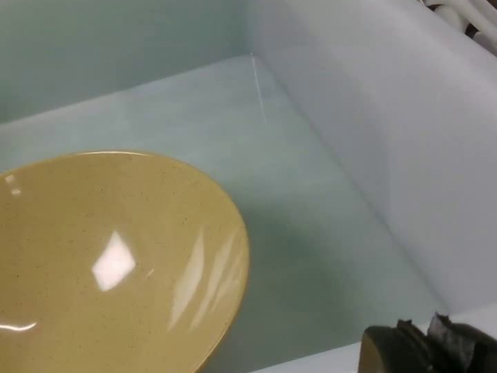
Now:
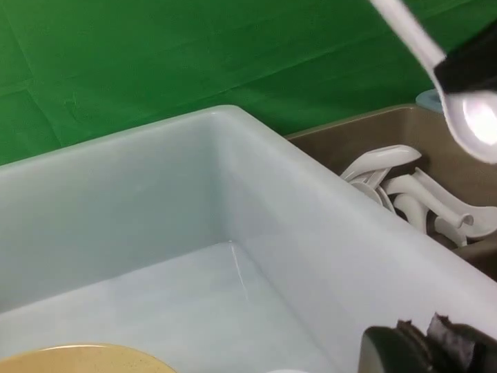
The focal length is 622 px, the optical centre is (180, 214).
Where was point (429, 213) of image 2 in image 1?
[469, 27]
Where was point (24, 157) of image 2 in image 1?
out of view
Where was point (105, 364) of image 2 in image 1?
[128, 174]
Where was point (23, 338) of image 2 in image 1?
[38, 147]
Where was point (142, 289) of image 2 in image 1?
[158, 101]
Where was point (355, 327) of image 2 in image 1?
[384, 145]
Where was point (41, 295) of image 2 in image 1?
[53, 104]
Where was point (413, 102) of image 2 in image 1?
out of view
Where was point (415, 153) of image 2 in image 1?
out of view
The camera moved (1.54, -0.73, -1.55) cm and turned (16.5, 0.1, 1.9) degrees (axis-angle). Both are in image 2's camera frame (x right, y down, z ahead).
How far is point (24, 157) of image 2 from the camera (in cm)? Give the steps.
Same point in image 1: out of view, so can't triangulate
Estimated depth ≈ 62.6 cm
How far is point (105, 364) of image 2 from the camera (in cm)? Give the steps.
Same point in image 1: (128, 174)
Lens distortion: small
Corrected for the turn = (128, 174) rotated by (-16.5, -0.1, -1.9) degrees = (127, 357)
Parallax in x = 127 - 105 = 22 px
Pixels from centre = 127 - 180 = -53 px
Depth = (focal length * move right - pixels from centre * move ahead) / parallax = (622 * 1.54 - (-53) * (-1.55)) / 22 = (957.88 - 82.15) / 22 = 875.73 / 22 = 39.8 cm
